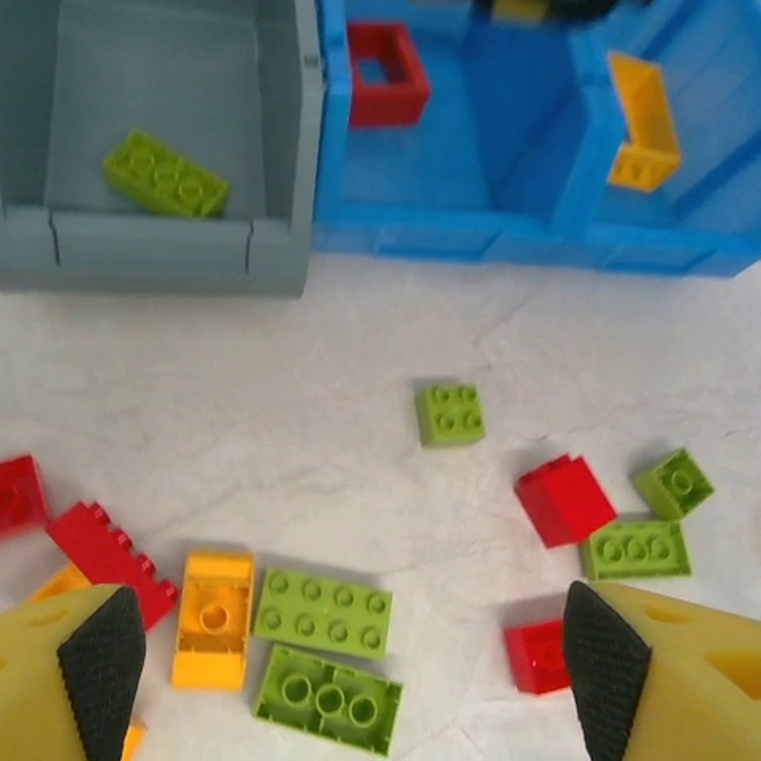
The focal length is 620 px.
Q1. Would the gripper's fingertips need to travel more than 20 centimeters in a straight line to reach the green brick at (167, 172)?
A1. Yes.

Q2. Does the grey bin at (151, 254) have to move left or right to be centred horizontally in the picture?
A2. right

Q3. Relative to the orange brick at (213, 617), is the gripper positioned on the left or the right in this image?
A3. right

Q4. To land on the orange brick at (213, 617), should the green brick at (167, 172) move up or down on screen?
A4. down

